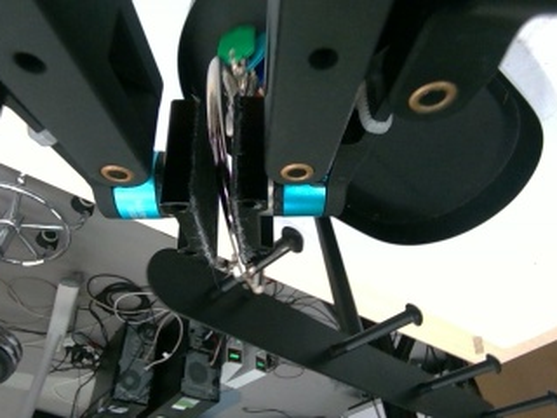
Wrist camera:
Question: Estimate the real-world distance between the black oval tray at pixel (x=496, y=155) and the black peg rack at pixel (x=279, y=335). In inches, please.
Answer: 10.8

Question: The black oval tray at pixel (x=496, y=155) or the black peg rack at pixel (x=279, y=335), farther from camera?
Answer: black oval tray

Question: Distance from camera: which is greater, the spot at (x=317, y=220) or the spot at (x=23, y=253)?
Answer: spot at (x=23, y=253)

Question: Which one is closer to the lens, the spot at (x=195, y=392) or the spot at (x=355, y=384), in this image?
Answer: spot at (x=355, y=384)

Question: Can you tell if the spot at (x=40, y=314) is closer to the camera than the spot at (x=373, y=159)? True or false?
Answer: false

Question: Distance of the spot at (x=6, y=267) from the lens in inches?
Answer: 51.8

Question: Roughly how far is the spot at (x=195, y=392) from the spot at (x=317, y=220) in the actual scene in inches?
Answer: 51.0

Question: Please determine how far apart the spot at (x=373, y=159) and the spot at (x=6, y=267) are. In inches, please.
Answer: 58.4

